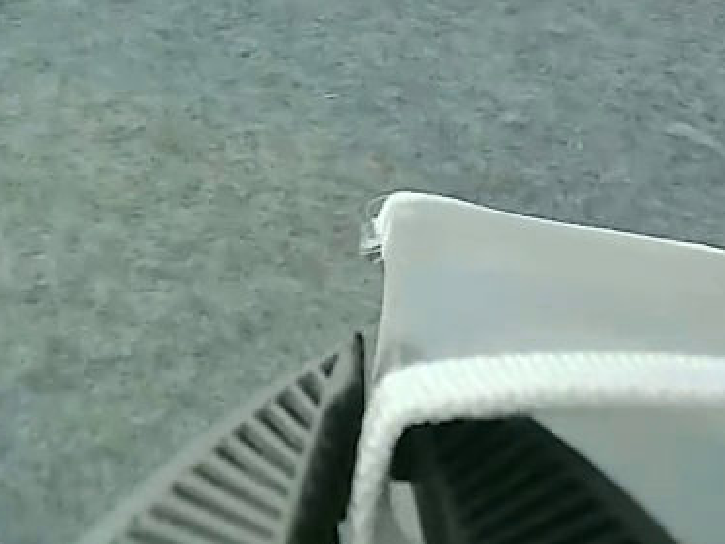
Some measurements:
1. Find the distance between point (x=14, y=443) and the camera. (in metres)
0.256
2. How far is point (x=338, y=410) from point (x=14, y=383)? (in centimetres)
18.1
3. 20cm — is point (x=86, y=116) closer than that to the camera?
no
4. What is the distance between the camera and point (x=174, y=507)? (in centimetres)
9.5
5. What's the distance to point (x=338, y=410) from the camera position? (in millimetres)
115
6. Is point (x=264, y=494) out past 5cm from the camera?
yes
